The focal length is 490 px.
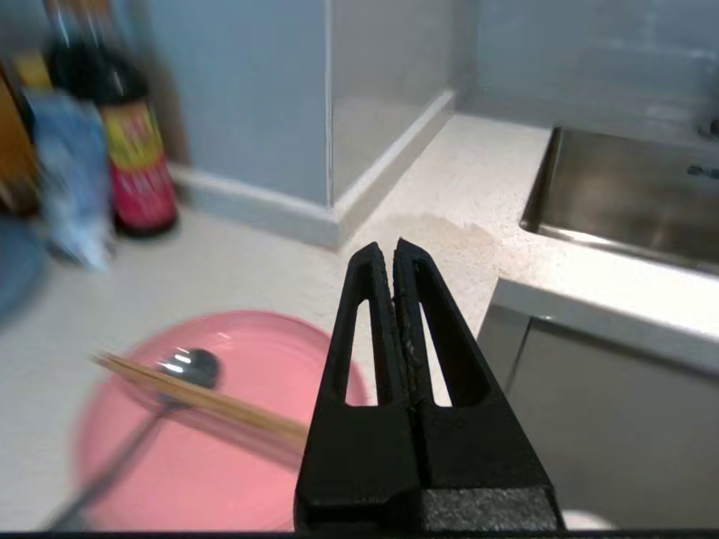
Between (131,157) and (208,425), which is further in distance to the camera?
(131,157)

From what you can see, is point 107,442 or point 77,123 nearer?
point 107,442

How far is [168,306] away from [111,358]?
0.097 m

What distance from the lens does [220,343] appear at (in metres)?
0.404

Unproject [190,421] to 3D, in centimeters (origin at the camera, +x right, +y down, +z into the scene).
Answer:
(-12.4, 11.1, 35.0)

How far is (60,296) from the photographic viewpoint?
0.481m

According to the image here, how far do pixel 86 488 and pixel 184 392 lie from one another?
87 mm

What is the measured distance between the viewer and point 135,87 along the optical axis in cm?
45.3

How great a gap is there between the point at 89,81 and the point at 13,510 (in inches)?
13.85

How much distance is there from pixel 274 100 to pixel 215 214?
172mm

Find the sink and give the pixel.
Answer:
(678, 203)

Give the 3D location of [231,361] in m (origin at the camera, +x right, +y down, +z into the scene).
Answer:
(-0.105, 0.075, 0.391)

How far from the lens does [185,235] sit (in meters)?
0.555

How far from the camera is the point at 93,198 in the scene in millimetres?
487

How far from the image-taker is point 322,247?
52.7 centimetres

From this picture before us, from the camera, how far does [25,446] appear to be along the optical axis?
0.352 metres

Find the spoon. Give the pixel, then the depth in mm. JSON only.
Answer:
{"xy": [189, 367], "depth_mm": 372}

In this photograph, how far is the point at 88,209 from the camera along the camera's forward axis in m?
0.488

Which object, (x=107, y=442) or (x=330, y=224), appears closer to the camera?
(x=107, y=442)
